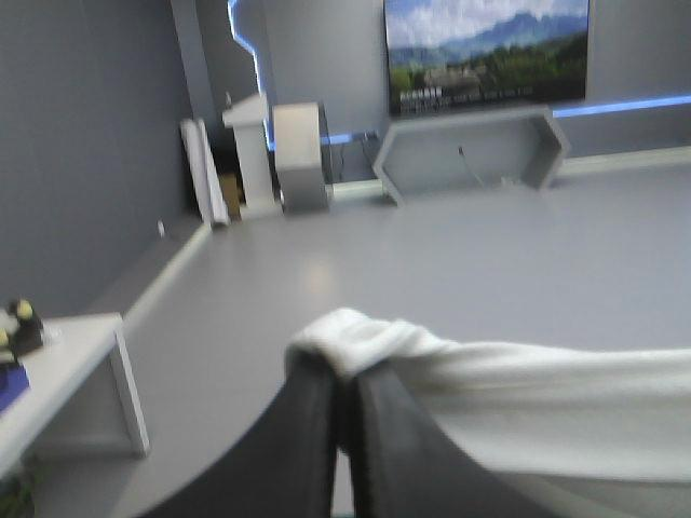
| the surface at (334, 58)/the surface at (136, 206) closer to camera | the surface at (136, 206) |
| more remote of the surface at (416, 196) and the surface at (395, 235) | the surface at (416, 196) |
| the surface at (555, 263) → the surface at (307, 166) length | 11.0 feet |
